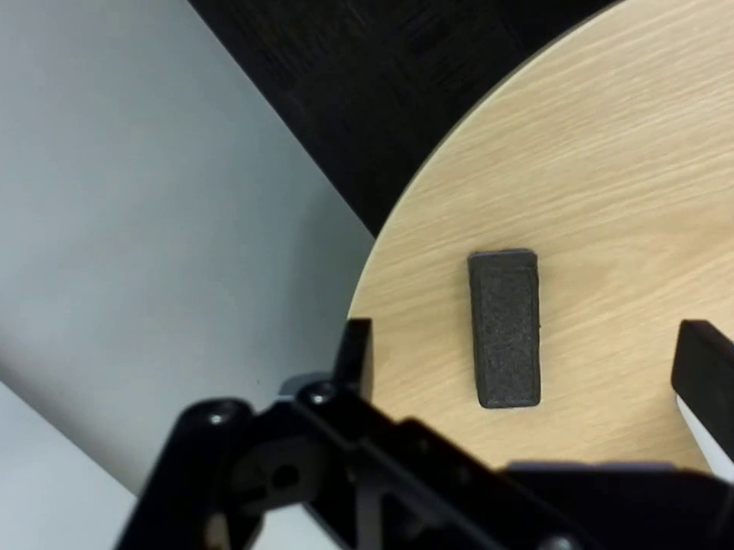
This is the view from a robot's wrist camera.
Query: When you look at this picture and think about how far things are from the camera, which would you say is nearer, the spot at pixel (558, 398) or the spot at pixel (215, 53)?
Result: The spot at pixel (558, 398)
Query: How far back from the lens is the spot at pixel (433, 251)?
Result: 42.1 centimetres
Query: How far away from the viewer does the spot at pixel (412, 411) sit?
Result: 48.8 centimetres
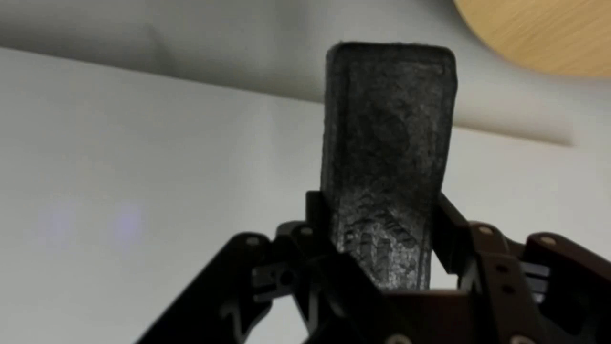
Query: When you look at this picture and think about how far things are from the camera, which would you say is nearer, the spot at pixel (458, 39) or the spot at pixel (275, 210)?
Result: The spot at pixel (275, 210)
Query: How far back from the lens is the spot at pixel (231, 147)?
Result: 37.5 centimetres
Query: How far away from the viewer does the spot at pixel (237, 329) sit?
Result: 9.8 centimetres
